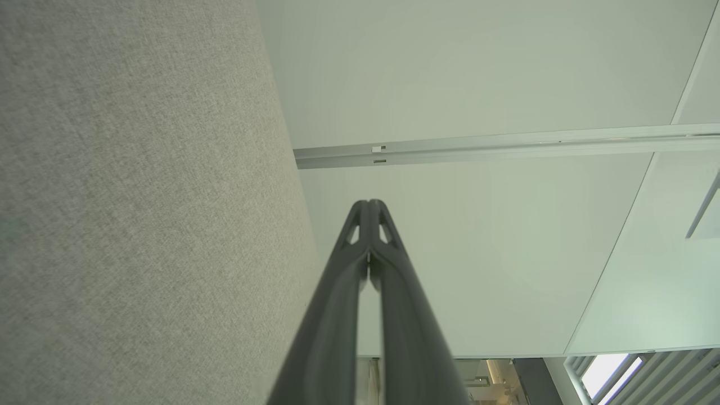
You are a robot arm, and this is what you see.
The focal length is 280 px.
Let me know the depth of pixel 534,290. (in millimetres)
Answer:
That's 992 millimetres.
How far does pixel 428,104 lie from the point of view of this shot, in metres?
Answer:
The camera is 0.671 metres from pixel 428,104.
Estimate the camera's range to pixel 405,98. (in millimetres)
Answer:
Somewhere near 665 millimetres.
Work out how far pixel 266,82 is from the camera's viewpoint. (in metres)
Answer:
About 0.334 metres.
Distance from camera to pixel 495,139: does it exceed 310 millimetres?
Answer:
yes
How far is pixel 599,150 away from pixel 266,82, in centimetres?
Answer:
Close to 82.9 centimetres.
